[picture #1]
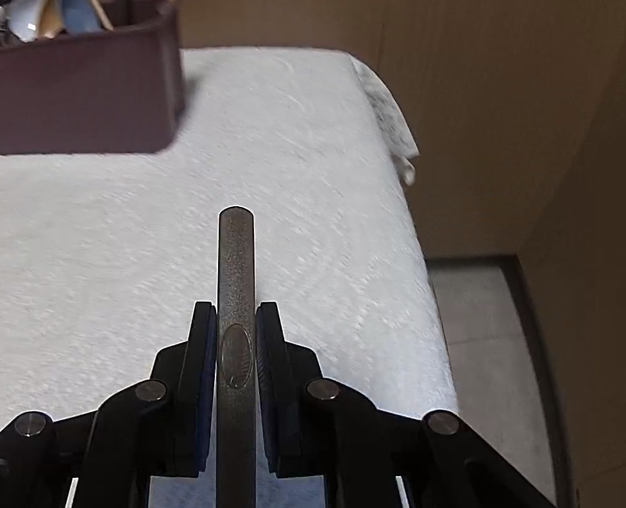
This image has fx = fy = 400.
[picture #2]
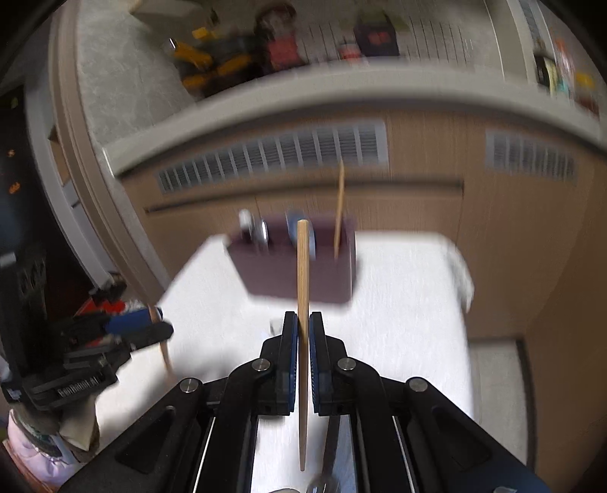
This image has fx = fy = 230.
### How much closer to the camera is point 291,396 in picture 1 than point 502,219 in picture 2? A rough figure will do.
27 cm

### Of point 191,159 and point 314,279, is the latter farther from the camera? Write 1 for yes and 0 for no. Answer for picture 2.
0

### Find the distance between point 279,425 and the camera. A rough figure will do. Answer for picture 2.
around 21 cm

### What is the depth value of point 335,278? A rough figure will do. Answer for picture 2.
around 30 cm

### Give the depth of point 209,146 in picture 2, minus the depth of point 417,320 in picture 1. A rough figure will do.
23 cm

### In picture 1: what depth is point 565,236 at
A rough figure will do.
around 64 cm

